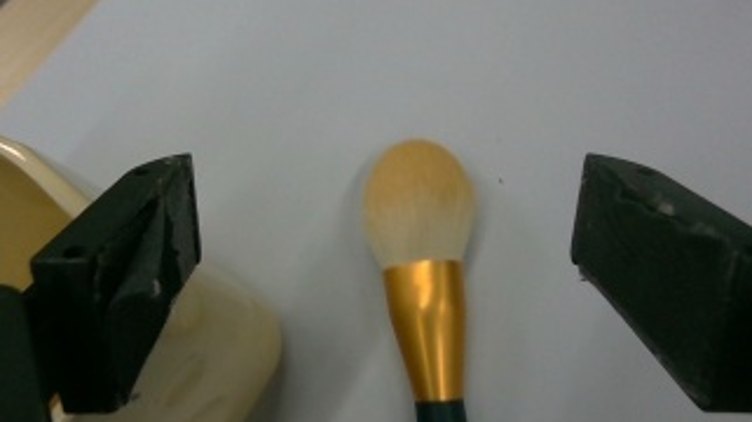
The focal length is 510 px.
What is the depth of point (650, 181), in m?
0.071
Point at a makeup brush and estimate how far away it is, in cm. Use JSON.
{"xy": [420, 193], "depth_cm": 18.8}
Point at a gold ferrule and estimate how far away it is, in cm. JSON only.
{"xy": [425, 282], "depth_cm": 17.9}
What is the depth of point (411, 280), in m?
0.181
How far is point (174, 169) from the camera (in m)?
0.092
